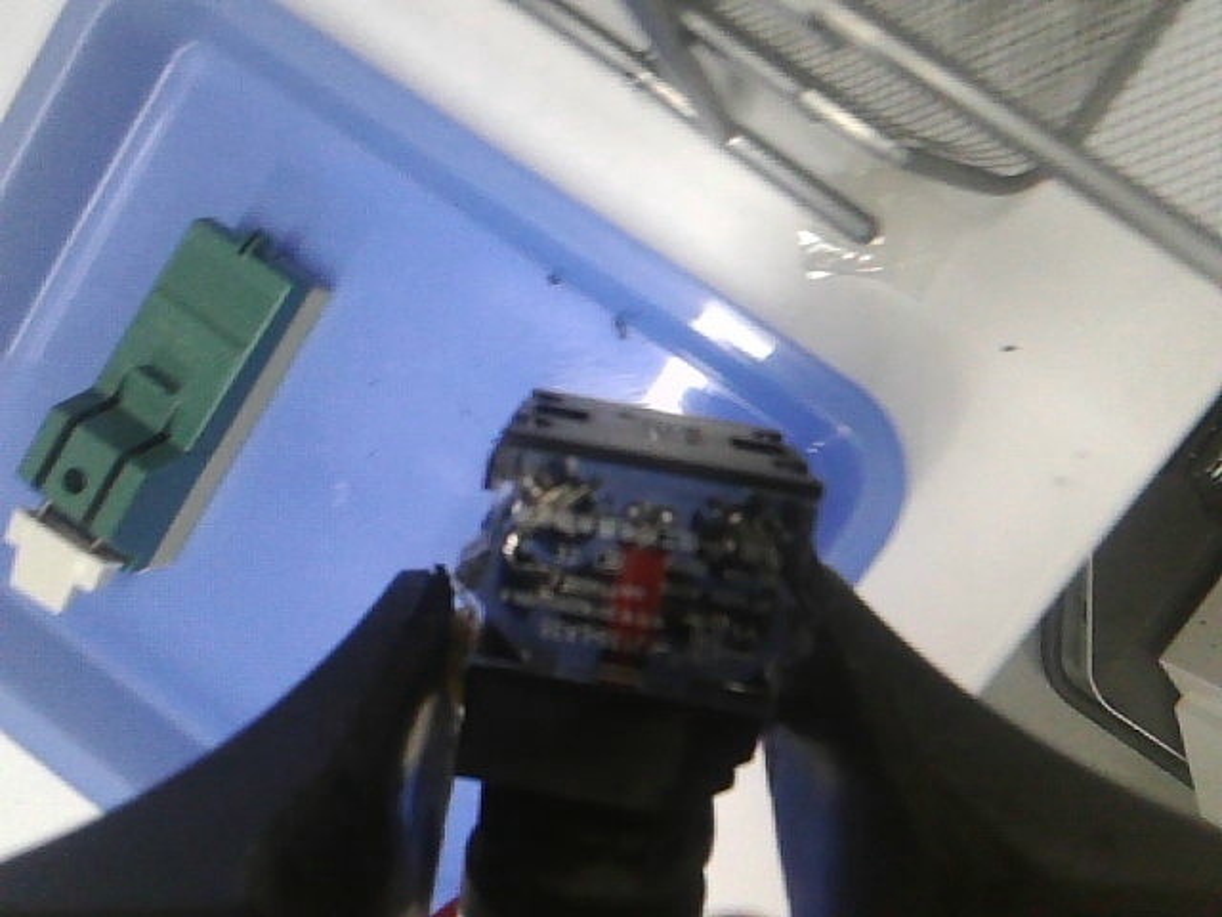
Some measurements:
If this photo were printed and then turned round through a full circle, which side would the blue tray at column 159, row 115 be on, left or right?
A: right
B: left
B: left
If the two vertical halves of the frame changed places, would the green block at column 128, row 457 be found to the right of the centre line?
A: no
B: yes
B: yes
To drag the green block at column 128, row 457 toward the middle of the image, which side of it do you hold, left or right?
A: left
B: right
B: right
